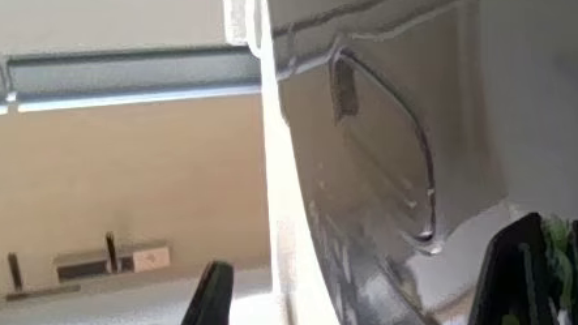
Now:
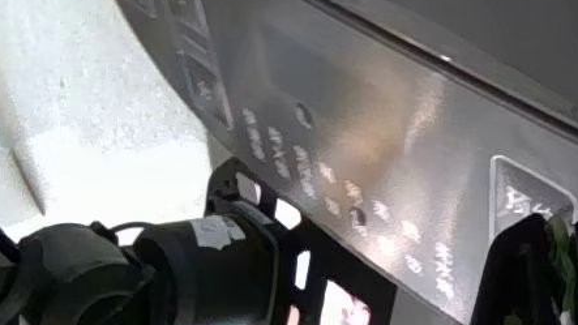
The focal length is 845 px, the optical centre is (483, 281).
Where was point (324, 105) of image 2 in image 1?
out of view
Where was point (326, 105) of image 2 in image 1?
out of view
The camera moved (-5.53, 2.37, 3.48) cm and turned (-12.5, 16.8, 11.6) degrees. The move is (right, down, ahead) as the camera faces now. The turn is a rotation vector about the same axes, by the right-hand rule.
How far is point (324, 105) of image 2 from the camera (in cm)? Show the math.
In image 1: out of view, so can't triangulate
Depth by eye ~ 18.5 cm
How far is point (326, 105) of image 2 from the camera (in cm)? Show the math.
In image 1: out of view, so can't triangulate
Depth by eye ~ 18.4 cm
